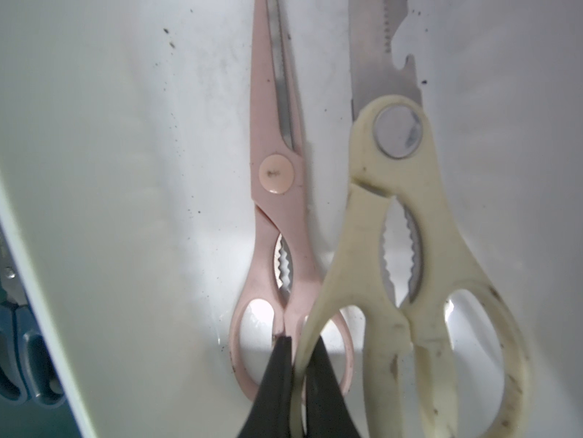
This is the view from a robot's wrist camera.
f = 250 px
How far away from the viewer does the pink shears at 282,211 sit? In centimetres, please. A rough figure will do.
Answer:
The distance between the lens and the pink shears at 282,211 is 12 cm.
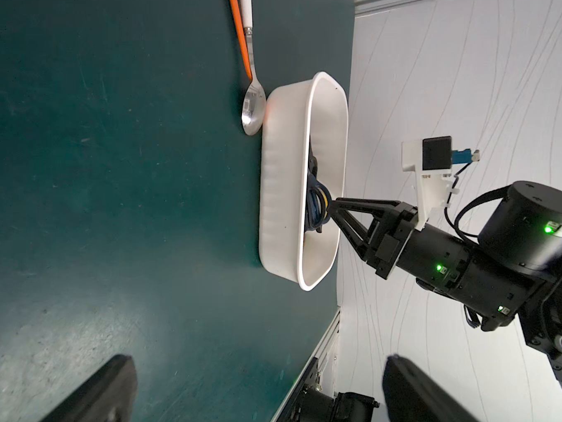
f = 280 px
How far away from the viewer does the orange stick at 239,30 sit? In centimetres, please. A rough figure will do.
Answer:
The distance between the lens and the orange stick at 239,30 is 26 cm.
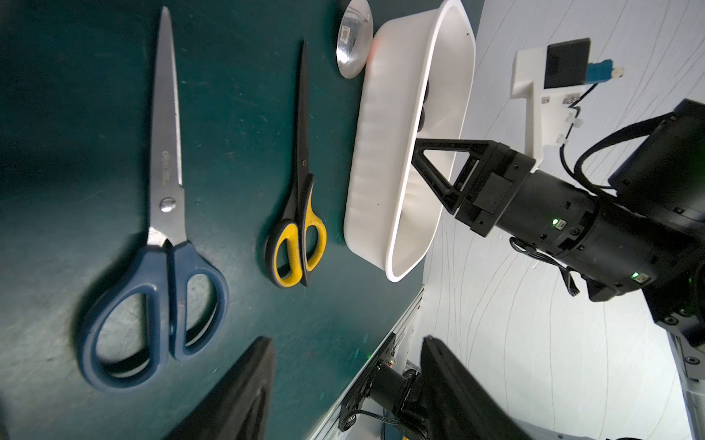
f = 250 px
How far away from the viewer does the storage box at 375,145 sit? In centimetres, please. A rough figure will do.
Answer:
The distance between the lens and the storage box at 375,145 is 22 cm.
